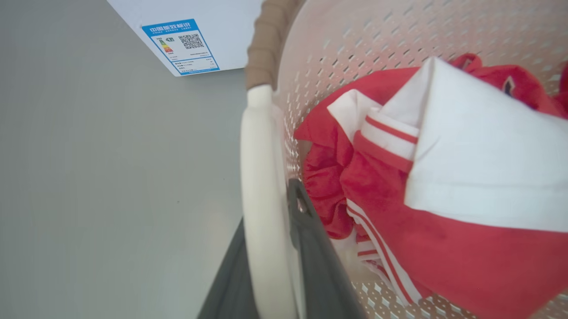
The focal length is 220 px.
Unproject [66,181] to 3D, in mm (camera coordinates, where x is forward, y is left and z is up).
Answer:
(357, 373, -23)

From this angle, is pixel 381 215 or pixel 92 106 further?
pixel 92 106

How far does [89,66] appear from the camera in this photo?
0.381 meters

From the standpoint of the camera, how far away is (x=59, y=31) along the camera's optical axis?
15.29 inches

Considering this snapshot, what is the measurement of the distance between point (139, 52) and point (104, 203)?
10.75 inches

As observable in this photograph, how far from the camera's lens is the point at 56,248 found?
33.9cm

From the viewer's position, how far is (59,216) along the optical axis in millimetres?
349

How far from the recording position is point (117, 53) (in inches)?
15.12

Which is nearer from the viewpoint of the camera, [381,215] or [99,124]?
[381,215]

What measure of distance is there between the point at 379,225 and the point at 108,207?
398 mm

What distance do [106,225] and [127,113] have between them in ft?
0.621

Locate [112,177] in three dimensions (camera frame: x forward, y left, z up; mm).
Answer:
(343, 277, -15)

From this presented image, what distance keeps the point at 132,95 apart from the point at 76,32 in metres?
0.191

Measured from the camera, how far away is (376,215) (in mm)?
157

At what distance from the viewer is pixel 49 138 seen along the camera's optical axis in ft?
1.199

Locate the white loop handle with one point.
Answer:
(259, 146)

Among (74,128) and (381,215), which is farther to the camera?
(74,128)

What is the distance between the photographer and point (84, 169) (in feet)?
1.175
